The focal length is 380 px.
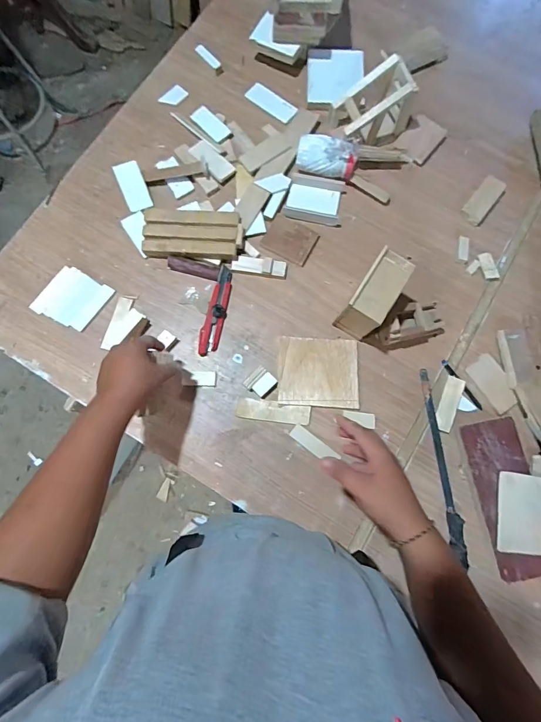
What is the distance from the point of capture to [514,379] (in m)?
0.62

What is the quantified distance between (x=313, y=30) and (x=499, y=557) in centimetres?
96.7

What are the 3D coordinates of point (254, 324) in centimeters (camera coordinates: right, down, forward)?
(-2.7, -6.4, 66.8)

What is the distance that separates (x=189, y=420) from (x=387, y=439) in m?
0.33

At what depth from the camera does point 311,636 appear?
0.26 m

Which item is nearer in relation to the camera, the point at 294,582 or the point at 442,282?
the point at 294,582

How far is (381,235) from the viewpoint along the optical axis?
0.71m

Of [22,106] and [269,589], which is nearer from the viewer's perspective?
[269,589]

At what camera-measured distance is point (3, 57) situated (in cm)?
153.1

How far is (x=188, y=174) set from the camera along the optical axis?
0.71m

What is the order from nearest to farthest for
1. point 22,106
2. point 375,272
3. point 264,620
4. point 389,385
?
1. point 264,620
2. point 375,272
3. point 389,385
4. point 22,106

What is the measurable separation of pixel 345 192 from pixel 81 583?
4.501ft

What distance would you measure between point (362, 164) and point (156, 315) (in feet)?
1.54

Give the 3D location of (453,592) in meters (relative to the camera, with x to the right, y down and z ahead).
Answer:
(0.174, 0.220, 0.363)

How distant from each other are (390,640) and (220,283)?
0.55m

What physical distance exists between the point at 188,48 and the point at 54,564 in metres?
0.94

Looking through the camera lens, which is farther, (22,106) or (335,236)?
(22,106)

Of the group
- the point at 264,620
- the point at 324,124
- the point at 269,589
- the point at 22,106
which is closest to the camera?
the point at 264,620

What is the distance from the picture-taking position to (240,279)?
67.2cm

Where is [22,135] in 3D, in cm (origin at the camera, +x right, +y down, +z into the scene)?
(-98.7, -89.4, 151.5)

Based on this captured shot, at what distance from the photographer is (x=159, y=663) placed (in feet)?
0.69

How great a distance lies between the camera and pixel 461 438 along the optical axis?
2.031 feet

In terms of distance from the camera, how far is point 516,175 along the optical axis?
0.74m
